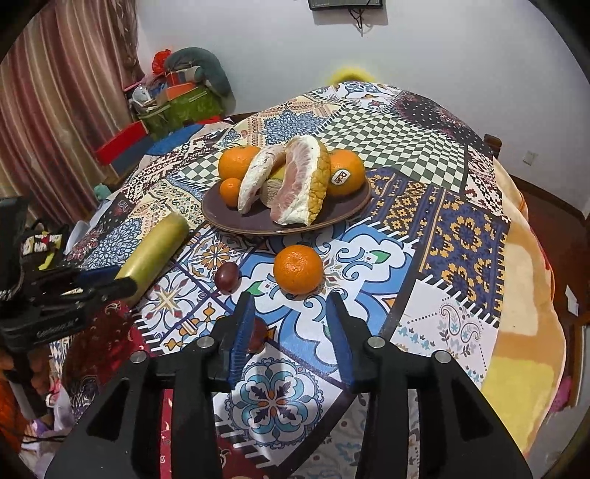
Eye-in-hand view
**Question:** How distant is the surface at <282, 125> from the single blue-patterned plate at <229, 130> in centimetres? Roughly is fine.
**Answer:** Can't see any single blue-patterned plate

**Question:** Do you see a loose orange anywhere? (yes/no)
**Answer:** Yes

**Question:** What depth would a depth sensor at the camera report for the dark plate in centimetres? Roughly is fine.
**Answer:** 23

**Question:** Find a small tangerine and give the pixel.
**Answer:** <231, 191>

